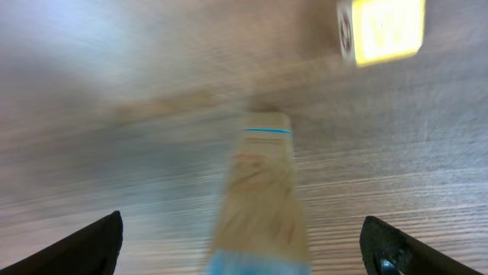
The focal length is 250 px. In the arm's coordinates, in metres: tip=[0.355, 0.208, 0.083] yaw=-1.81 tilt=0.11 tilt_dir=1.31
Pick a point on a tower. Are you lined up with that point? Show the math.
Tower: at (259, 183)
Where the gripper would land: (256, 133)
Offset right in the image ≈ 0.006 m
Offset up in the image ≈ 0.015 m (measured in the arm's xy plane; from this camera angle, the point appears below the landing spot)
Image right, in the arm's axes = (cos(yaw), sin(yaw)) = (cos(-1.81), sin(-1.81)) = (-0.237, -0.972)
Image up, in the arm's axes = (-sin(yaw), cos(yaw)) = (0.972, -0.237)
Move = offset right × image right + offset up × image up = 0.006 × (-0.237, -0.972) + 0.015 × (0.972, -0.237) = (0.013, -0.009) m
New position = tip + move = (0.355, 0.208) + (0.013, -0.009) = (0.368, 0.199) m
Length of the move = √(0.013² + (-0.009)²) = 0.016 m
Lined up (within 0.02 m)? 0.016 < 0.02, so yes
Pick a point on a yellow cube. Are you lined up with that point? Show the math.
Yellow cube: at (381, 28)
Where the gripper would land: (256, 133)
Offset right in the image ≈ 0.058 m
Offset up in the image ≈ 0.070 m
Image right, in the arm's axes = (cos(yaw), sin(yaw)) = (cos(-1.81), sin(-1.81)) = (-0.237, -0.972)
Image up, in the arm's axes = (-sin(yaw), cos(yaw)) = (0.972, -0.237)
Move = offset right × image right + offset up × image up = 0.058 × (-0.237, -0.972) + 0.070 × (0.972, -0.237) = (0.054, -0.073) m
New position = tip + move = (0.355, 0.208) + (0.054, -0.073) = (0.409, 0.135) m
Length of the move = √(0.054² + (-0.073)²) = 0.091 m
Lined up (within 0.02 m)? 0.091 ≥ 0.02, so no
